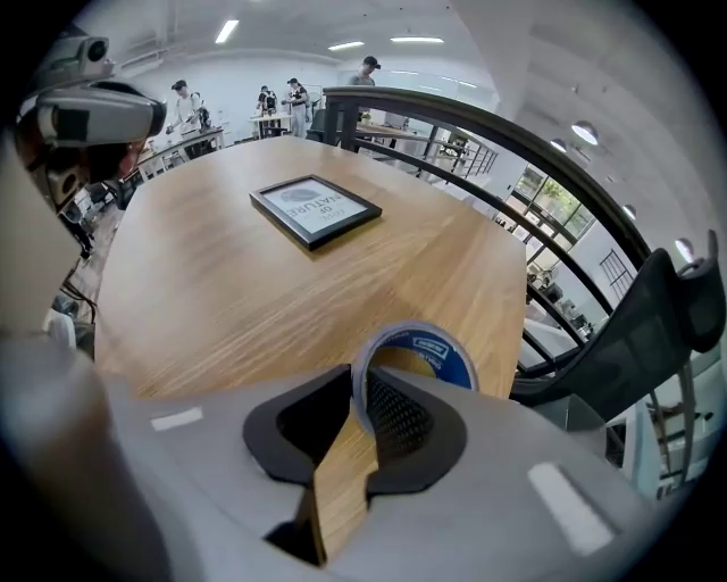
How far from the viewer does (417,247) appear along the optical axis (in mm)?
257

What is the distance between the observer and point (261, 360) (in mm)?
134

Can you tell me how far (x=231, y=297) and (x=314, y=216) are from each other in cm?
16.0

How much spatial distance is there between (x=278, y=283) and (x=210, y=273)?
97mm

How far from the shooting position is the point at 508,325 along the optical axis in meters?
0.196

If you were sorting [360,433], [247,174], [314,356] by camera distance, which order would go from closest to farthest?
[360,433] → [314,356] → [247,174]

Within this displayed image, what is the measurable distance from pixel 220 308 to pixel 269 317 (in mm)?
59

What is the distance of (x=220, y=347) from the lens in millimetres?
131

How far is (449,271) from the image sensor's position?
9.37 inches

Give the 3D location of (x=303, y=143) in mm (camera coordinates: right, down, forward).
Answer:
(-255, -616, 592)

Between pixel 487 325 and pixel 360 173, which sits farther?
pixel 360 173

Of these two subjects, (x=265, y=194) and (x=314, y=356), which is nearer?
(x=314, y=356)

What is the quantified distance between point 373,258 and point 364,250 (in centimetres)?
1.8

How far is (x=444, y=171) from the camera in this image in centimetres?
53.1

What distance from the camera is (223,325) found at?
143 mm

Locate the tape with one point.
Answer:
(437, 347)

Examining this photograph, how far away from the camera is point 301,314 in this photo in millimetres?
166

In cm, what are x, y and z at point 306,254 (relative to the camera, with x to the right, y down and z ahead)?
(-7.3, -4.3, 21.3)
